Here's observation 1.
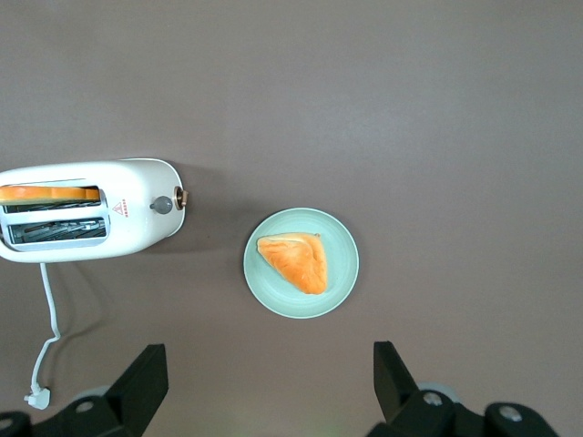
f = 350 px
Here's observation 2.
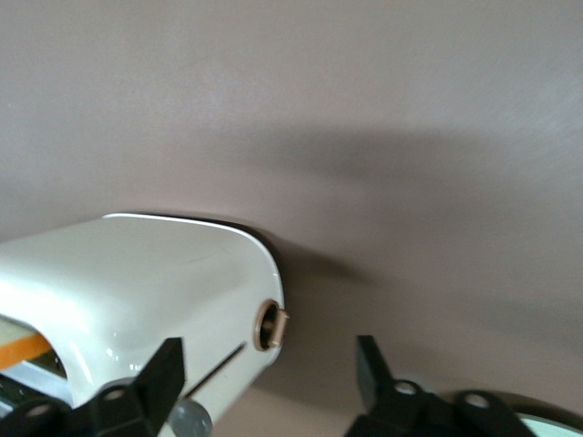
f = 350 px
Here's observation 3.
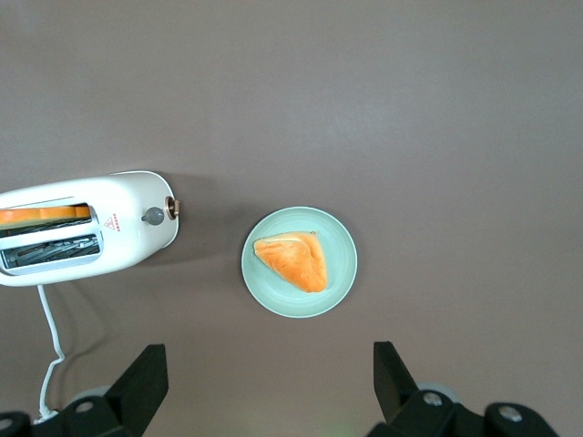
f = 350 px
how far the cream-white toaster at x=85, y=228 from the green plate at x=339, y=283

Roughly 40.5 cm.

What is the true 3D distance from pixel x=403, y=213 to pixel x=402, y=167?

Roughly 8.1 cm.

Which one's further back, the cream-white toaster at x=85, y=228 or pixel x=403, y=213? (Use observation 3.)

Pixel x=403, y=213.

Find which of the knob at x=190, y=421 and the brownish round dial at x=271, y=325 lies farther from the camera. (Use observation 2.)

The brownish round dial.

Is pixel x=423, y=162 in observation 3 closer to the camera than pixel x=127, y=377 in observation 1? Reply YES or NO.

NO.

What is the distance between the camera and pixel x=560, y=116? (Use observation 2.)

Roughly 20.6 cm.

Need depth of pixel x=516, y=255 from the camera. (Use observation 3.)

Roughly 63.6 cm.

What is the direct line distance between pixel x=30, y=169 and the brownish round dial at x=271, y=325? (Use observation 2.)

Roughly 37.9 cm.

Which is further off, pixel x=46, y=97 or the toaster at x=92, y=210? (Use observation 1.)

Pixel x=46, y=97.

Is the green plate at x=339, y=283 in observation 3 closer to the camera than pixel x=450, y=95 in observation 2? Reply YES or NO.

NO.

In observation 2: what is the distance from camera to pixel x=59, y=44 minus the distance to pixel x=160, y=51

Roughly 5.2 cm.

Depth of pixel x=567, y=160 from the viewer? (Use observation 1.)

Roughly 60.5 cm.

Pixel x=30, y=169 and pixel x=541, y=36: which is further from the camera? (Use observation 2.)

Pixel x=30, y=169.

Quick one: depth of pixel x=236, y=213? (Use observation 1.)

Roughly 61.8 cm.

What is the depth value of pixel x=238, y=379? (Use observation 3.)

Roughly 66.4 cm.

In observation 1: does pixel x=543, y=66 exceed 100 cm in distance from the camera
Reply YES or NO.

NO.

